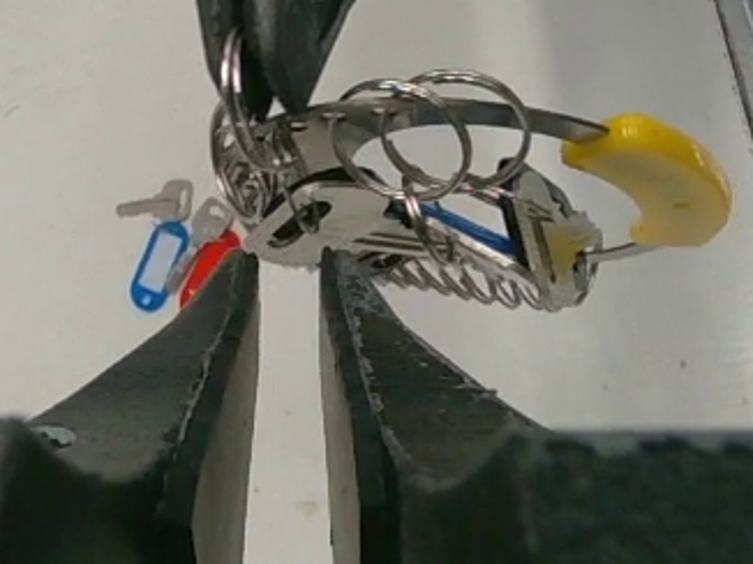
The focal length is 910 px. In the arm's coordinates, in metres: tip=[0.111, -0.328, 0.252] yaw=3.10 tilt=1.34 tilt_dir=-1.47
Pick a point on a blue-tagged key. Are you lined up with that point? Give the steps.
Blue-tagged key: at (165, 248)
Spot straight below the gripper: (635, 436)
Gap right in the picture: about -0.222 m
Gap up in the picture: about 0.108 m
Picture right, in the arm's axes = (cos(yaw), sin(yaw)) = (cos(3.10), sin(3.10)) = (-0.999, 0.042)
Picture up, in the arm's axes = (-sin(yaw), cos(yaw)) = (-0.042, -0.999)
Move = gap right * picture right + gap up * picture up = -0.222 * (-0.999, 0.042) + 0.108 * (-0.042, -0.999) = (0.217, -0.117) m
New position = tip + move = (0.111, -0.328) + (0.217, -0.117) = (0.328, -0.445) m
Length of the move = sqrt(0.217^2 + (-0.117)^2) = 0.247 m
Lined up (within 0.02 m)? 0.247 >= 0.02, so no
